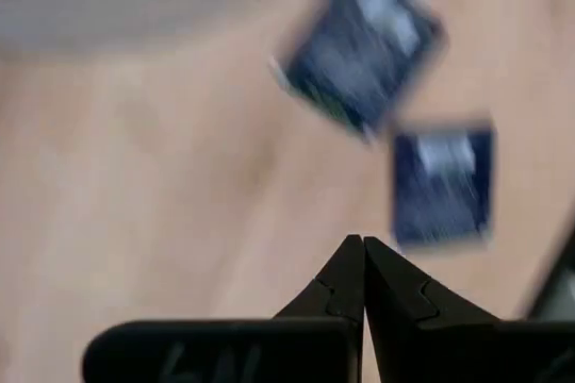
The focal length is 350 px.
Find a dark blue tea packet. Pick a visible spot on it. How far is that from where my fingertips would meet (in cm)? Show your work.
Where the fingertips would meet: at (363, 254), depth: about 11.0 cm
Dark blue tea packet: at (443, 157), depth: about 20.3 cm
Forward = object depth - fingertip depth = 20.3 - 11.0 = 9.3 cm
Right of the fingertips: about 5.6 cm
Down from the fingertips: about -4.1 cm
Distance = sqrt(forward^2 + right^2 + down^2) = sqrt(9.3^2 + 5.6^2 + (-4.1)^2) = 11.6 cm
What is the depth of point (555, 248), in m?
0.236
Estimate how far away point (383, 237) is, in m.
0.212
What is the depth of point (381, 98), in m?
0.189
